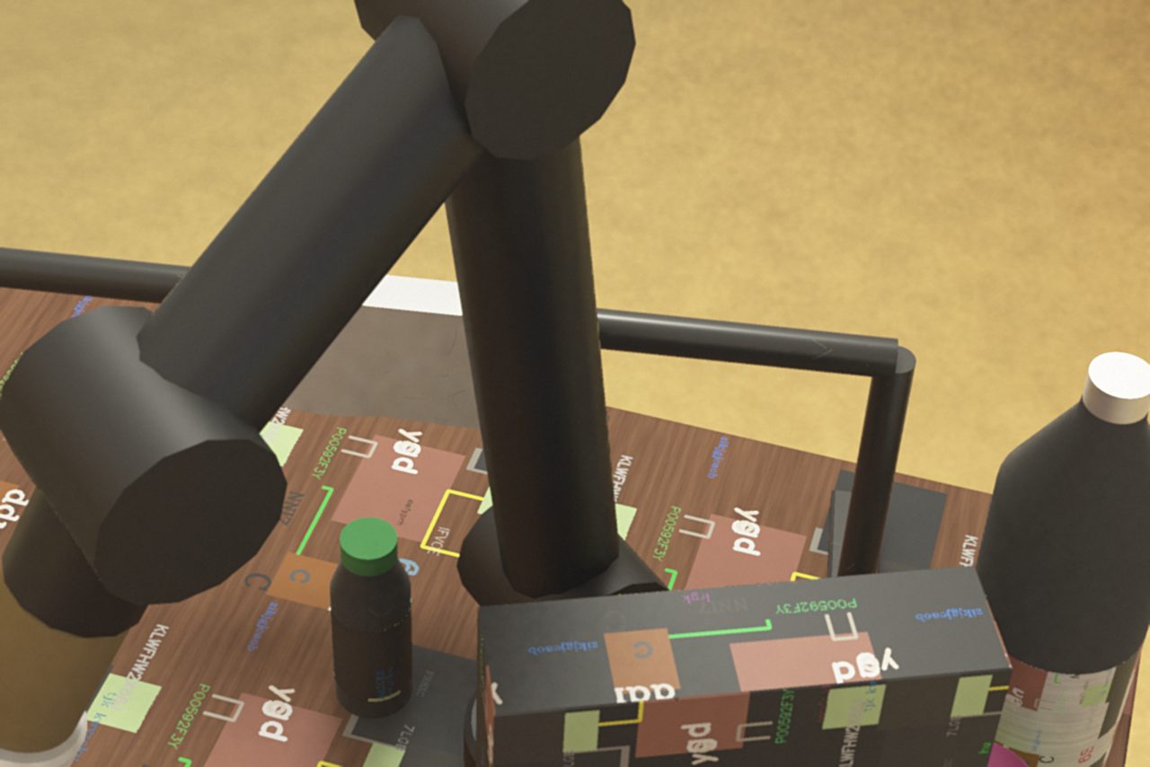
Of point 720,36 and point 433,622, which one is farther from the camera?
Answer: point 720,36
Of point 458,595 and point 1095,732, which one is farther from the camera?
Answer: point 458,595
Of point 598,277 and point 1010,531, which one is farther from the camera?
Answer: point 598,277
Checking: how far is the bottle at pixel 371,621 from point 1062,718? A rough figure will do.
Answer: 0.4 m
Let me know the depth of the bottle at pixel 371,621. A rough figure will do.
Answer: 1.2 m
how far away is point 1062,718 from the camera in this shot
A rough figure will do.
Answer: 1.1 m
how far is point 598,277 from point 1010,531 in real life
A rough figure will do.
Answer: 1.7 m
